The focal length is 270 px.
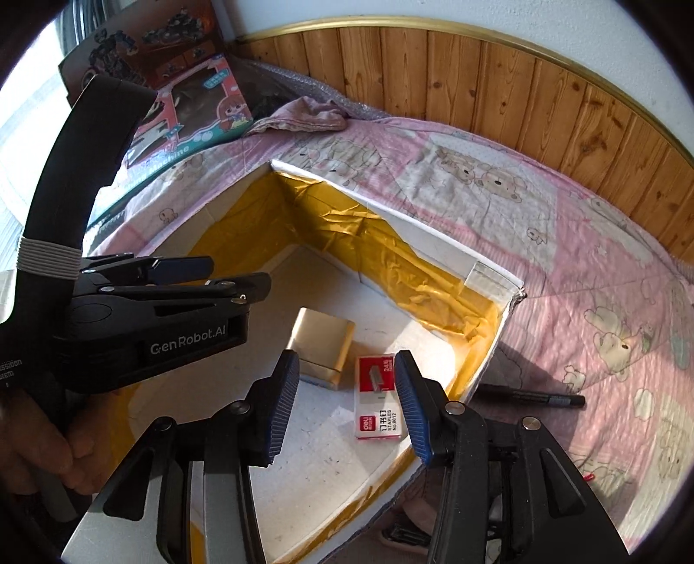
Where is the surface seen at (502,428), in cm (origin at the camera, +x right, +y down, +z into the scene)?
(5.3, 4.7, 6.9)

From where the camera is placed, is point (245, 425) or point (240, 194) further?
point (240, 194)

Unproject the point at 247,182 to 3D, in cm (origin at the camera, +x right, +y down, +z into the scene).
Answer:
(-8.4, -9.1, 20.9)

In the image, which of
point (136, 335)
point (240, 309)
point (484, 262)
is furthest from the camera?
point (484, 262)

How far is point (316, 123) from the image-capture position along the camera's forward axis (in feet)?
1.419

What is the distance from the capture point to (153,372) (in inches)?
2.79

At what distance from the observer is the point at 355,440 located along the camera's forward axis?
198mm

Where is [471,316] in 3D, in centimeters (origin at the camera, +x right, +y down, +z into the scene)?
(9.1, 2.1, 17.5)

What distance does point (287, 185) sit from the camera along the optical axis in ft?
0.726

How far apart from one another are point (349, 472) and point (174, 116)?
2.277ft

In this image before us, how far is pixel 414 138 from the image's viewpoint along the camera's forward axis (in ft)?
1.375

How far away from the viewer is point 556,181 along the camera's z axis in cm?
32.9

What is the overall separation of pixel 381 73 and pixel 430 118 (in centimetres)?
13.3

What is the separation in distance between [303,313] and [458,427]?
0.531 feet

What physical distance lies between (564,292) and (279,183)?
341 mm

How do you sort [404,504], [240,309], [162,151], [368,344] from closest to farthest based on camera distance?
[240,309]
[404,504]
[368,344]
[162,151]

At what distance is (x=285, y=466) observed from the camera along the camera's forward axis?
0.190m

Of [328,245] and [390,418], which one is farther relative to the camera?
[328,245]

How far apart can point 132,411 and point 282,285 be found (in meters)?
0.235

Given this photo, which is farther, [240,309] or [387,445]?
[387,445]

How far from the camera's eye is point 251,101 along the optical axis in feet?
1.588

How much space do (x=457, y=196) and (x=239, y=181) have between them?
28.2 cm

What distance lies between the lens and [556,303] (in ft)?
0.774
